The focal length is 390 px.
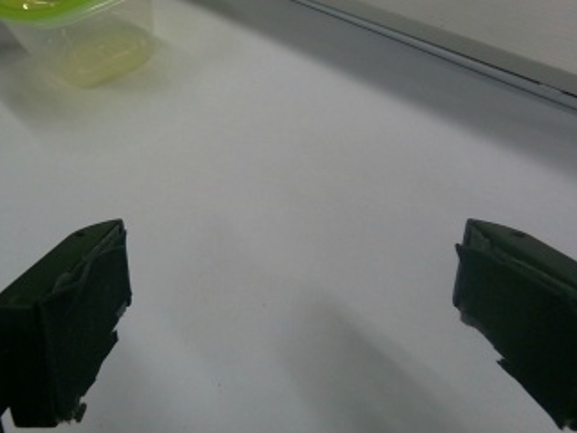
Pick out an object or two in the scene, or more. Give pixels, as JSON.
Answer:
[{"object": "container", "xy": [69, 27]}]

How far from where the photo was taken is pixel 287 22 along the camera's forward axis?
0.850ft

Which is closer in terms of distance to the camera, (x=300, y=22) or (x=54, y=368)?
(x=54, y=368)

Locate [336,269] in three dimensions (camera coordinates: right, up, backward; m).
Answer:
(0.018, -0.021, -0.157)

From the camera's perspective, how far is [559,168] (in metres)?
0.176

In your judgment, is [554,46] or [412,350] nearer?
[412,350]

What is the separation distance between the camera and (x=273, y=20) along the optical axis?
26.2 cm

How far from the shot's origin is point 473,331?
0.459ft

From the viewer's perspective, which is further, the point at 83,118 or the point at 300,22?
the point at 300,22

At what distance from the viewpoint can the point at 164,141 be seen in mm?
207

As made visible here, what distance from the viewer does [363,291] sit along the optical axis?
15.1 cm

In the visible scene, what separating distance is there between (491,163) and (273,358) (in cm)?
12.7

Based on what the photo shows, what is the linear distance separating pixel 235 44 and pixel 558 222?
20.2 centimetres

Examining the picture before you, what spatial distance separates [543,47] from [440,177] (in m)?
0.089

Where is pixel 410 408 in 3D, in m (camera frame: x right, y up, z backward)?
(0.038, -0.061, -0.128)

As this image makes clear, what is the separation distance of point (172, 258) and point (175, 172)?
0.050 m

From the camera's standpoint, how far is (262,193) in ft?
0.596

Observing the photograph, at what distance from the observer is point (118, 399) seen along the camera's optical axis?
13.6cm
